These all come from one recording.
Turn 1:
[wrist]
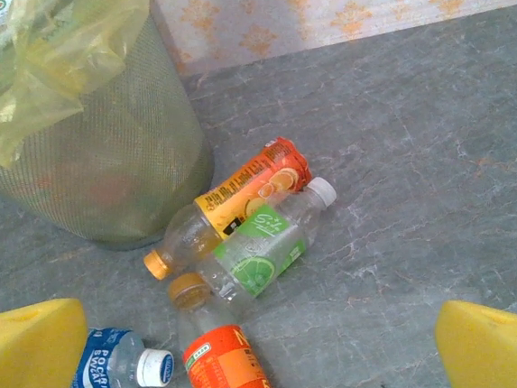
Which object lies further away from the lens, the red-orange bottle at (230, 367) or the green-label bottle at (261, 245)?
The green-label bottle is further.
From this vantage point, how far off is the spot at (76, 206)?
32.8 centimeters from the camera.
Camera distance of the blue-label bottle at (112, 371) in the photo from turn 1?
Approximately 31.3 centimeters.
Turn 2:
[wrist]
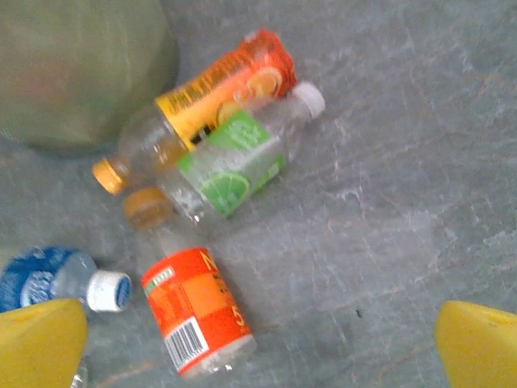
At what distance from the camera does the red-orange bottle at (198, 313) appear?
I'd estimate 24.5 centimeters.
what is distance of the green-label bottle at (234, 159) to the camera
Somewhere near 28.2 centimeters.
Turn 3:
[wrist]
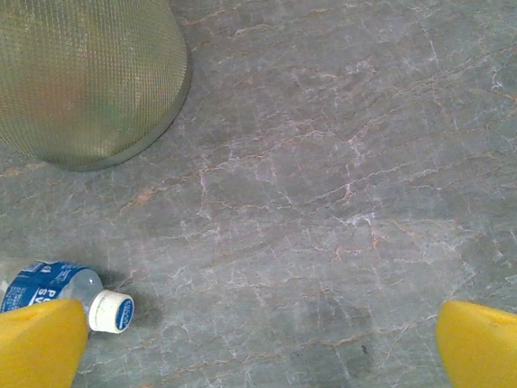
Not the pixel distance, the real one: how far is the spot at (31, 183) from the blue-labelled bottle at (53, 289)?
16.0 centimeters
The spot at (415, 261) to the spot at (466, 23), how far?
~24.5 centimeters
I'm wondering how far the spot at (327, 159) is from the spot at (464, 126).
About 12.5 centimeters apart.
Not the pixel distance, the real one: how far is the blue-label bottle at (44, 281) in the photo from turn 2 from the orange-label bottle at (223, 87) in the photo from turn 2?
Around 21.0 centimeters.
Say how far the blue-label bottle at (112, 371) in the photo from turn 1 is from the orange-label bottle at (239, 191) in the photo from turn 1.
The distance is about 20.1 centimeters.
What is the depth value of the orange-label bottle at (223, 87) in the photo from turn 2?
The orange-label bottle at (223, 87) in the photo from turn 2 sits about 30.5 centimeters away.
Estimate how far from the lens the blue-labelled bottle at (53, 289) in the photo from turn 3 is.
Around 27.3 centimeters.
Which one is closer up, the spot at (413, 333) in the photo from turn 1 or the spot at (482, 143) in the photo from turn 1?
Closer: the spot at (413, 333) in the photo from turn 1
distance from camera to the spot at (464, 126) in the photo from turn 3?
Around 31.2 centimeters.
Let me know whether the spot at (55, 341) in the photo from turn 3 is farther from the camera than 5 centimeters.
Yes.
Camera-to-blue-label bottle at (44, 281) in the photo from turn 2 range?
26.6 centimeters, roughly.
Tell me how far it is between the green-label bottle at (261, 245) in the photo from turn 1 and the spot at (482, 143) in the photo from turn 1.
Approximately 28.3 centimeters.
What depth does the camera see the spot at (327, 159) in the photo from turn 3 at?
Around 32.6 centimeters.
